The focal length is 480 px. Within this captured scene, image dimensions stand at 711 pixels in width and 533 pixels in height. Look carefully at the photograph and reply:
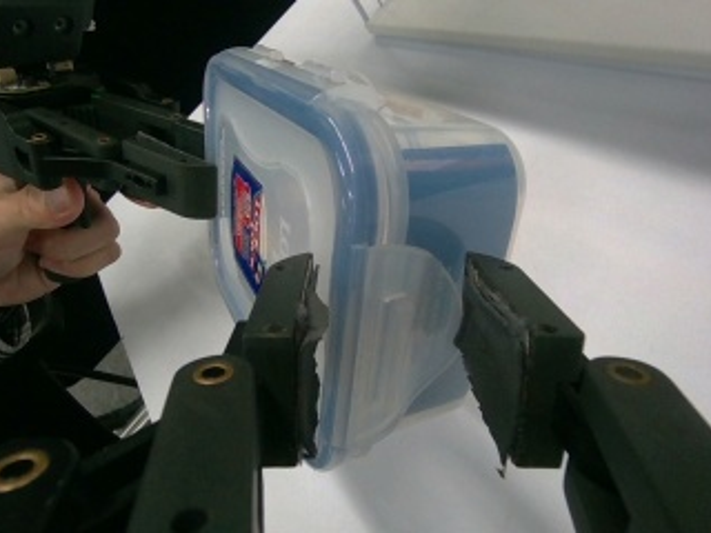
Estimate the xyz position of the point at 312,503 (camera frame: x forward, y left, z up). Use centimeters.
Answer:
(20.0, 1.8, -9.9)

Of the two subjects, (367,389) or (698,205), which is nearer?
(367,389)

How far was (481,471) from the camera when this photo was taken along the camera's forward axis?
0.563 feet

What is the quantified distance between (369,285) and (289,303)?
1.7 centimetres

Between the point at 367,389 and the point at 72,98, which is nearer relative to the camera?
the point at 367,389

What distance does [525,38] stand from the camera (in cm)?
25.3

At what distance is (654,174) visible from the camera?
0.630 feet

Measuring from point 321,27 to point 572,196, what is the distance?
302mm

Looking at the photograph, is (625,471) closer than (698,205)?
Yes

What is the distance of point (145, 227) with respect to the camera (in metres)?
0.40

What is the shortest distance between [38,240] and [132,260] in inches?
5.86

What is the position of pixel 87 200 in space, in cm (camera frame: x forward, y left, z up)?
(24.4, 13.7, 3.4)

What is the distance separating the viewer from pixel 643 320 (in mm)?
168

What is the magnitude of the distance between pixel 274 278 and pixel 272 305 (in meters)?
0.01

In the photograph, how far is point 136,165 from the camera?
18.2 centimetres

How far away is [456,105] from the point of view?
0.28 metres

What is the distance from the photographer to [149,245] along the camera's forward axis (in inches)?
14.95

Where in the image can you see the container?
(323, 143)
